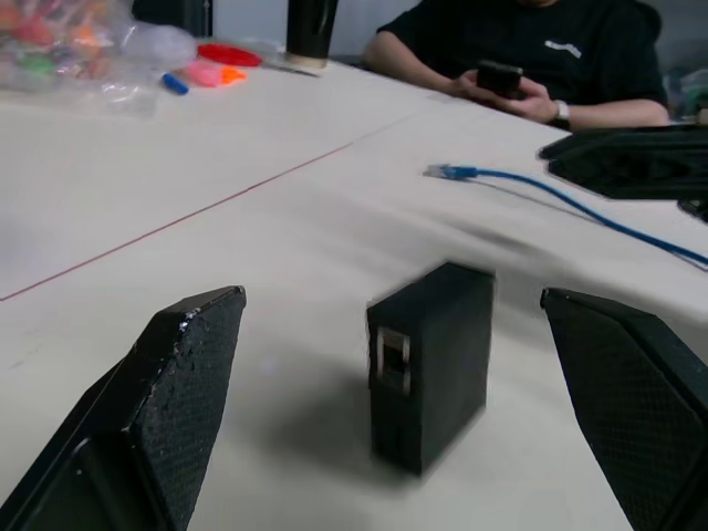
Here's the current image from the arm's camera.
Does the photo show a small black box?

yes

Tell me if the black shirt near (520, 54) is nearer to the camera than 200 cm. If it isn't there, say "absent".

yes

